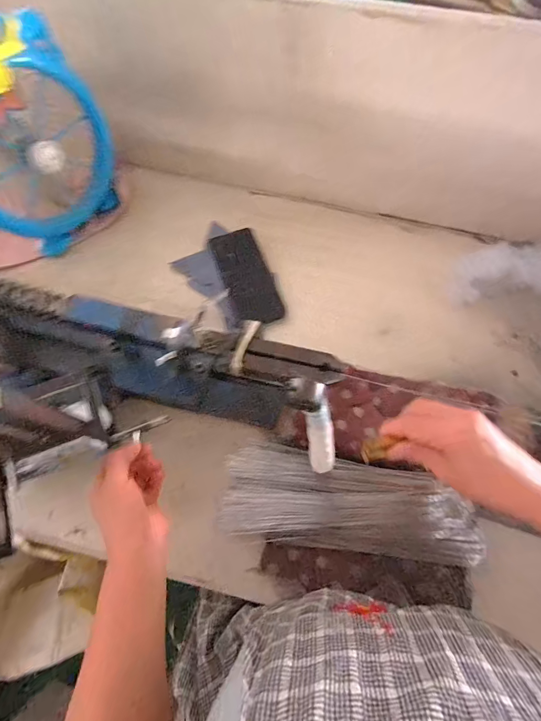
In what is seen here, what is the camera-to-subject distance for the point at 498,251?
0.551 meters

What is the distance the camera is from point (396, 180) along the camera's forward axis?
578mm

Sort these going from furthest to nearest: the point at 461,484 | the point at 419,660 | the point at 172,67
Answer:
1. the point at 172,67
2. the point at 461,484
3. the point at 419,660

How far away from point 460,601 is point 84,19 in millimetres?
876

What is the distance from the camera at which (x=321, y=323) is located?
558mm

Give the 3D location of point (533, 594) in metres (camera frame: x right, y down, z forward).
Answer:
(0.336, 0.300, 0.451)

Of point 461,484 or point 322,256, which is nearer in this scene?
point 461,484

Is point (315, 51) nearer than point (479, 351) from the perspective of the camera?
Yes

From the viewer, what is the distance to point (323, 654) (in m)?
0.240

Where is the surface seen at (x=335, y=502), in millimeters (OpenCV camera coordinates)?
(79, 172, 427)

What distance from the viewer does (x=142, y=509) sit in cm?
34.9

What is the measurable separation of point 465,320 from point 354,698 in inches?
19.61

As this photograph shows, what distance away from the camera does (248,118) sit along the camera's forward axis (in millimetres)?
529

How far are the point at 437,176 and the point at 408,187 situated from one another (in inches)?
1.76

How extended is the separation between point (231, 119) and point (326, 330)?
35.1 cm

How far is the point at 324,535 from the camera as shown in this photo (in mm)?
428

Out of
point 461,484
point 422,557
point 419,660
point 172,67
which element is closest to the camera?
point 419,660

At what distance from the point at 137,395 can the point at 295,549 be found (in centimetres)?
28.0

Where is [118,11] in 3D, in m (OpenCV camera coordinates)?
(-0.200, -0.457, 0.463)

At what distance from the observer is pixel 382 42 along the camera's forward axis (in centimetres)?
42.3

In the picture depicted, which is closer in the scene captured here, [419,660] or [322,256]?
[419,660]

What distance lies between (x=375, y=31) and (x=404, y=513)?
22.33 inches

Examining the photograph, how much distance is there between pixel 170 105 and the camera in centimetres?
53.7
